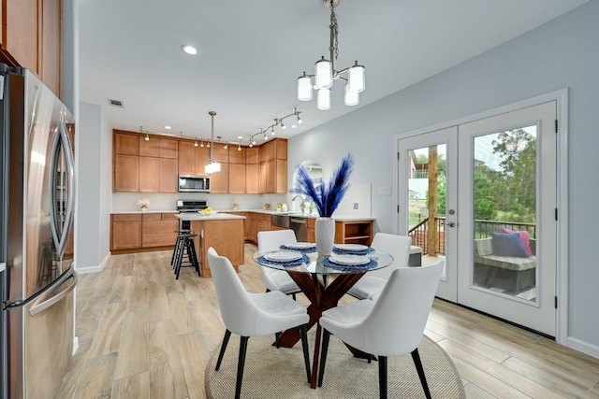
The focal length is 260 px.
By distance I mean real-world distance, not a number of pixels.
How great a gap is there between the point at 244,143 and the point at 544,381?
6445 millimetres

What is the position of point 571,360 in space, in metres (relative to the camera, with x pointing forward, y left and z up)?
(1.90, -1.96, -1.16)

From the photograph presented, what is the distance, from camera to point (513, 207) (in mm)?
2457

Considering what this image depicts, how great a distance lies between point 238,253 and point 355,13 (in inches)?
134

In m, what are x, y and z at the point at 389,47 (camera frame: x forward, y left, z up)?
(2.49, -0.85, 1.44)

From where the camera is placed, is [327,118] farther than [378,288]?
Yes

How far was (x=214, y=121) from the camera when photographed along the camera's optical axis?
194 inches

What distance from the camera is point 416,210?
331 cm

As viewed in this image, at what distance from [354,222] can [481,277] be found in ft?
5.36

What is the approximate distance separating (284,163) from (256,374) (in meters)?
5.00

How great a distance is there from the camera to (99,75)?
3035 mm

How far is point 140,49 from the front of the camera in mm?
2529

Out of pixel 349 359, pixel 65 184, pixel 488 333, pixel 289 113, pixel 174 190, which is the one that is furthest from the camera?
pixel 174 190

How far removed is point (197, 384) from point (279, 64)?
2883mm

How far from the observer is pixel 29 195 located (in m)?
1.19

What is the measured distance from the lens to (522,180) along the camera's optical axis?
2.39 metres

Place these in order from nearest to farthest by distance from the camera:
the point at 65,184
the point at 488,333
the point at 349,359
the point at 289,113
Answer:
the point at 65,184, the point at 349,359, the point at 488,333, the point at 289,113

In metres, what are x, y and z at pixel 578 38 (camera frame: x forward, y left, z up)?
(2.01, -2.13, 1.23)

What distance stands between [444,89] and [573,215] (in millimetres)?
1719

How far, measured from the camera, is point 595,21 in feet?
6.32

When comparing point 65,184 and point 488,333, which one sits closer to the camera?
point 65,184

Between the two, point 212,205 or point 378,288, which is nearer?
point 378,288

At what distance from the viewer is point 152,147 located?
19.4 ft
